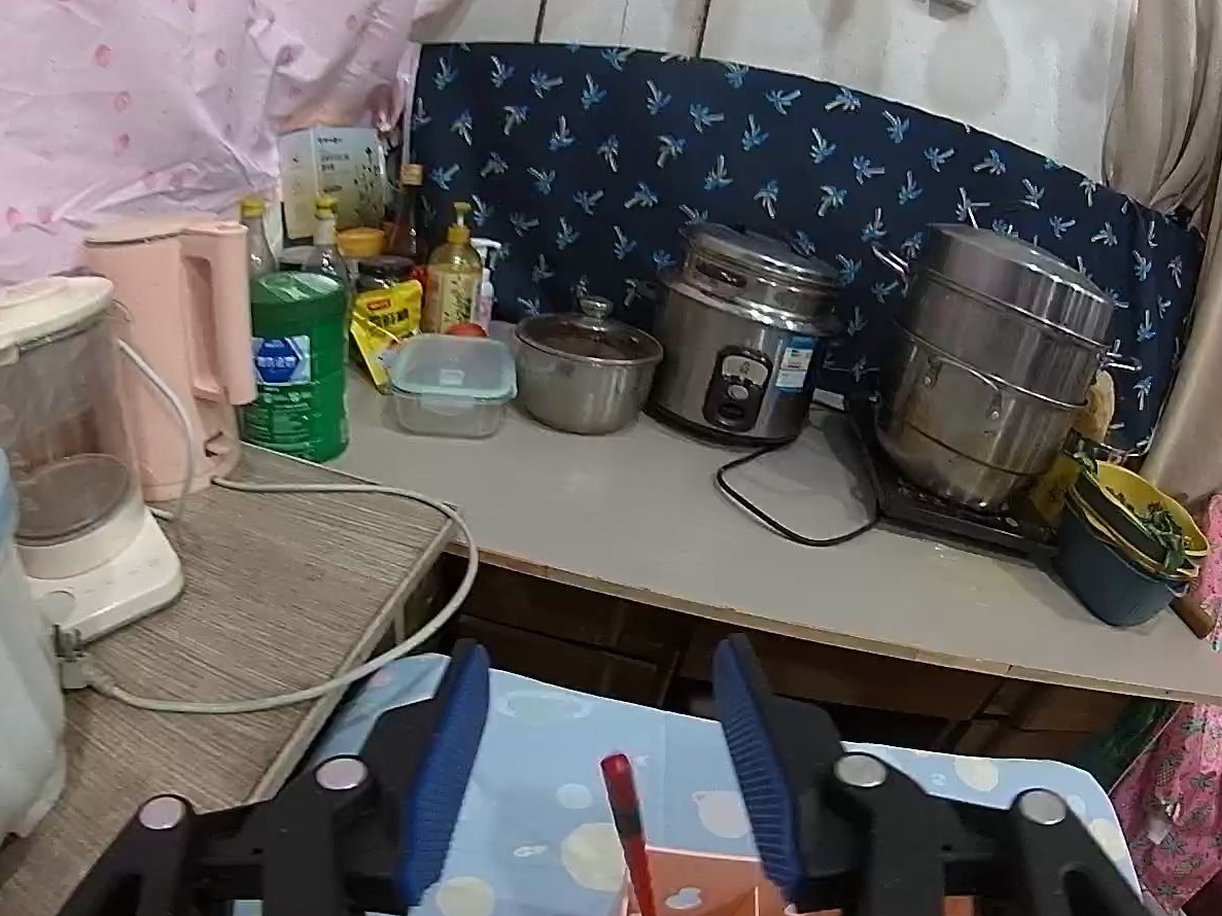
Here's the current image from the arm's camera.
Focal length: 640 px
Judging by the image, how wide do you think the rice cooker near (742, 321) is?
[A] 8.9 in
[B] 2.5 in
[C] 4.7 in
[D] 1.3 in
A
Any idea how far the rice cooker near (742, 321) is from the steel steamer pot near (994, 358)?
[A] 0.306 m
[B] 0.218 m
A
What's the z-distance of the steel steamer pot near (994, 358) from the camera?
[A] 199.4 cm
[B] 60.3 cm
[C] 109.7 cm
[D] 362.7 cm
B
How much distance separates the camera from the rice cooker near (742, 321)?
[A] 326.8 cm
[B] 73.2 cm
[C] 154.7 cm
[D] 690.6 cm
B
